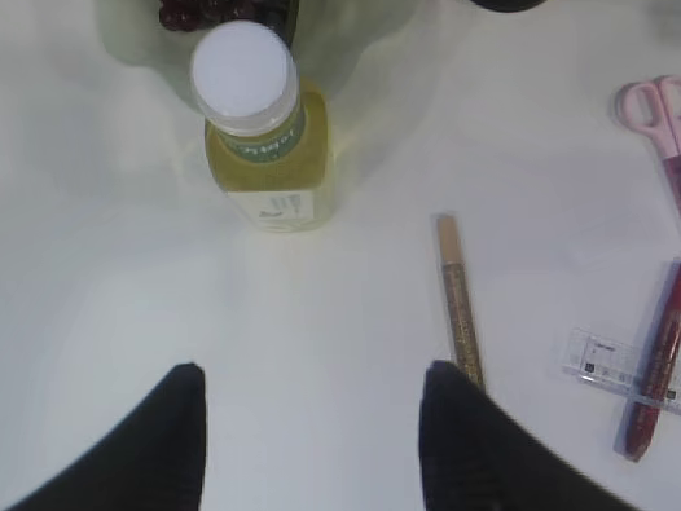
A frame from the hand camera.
**Are the gripper fingertips closer than 10 centimetres to the bottle at (267, 123)?
1) No
2) Yes**
1

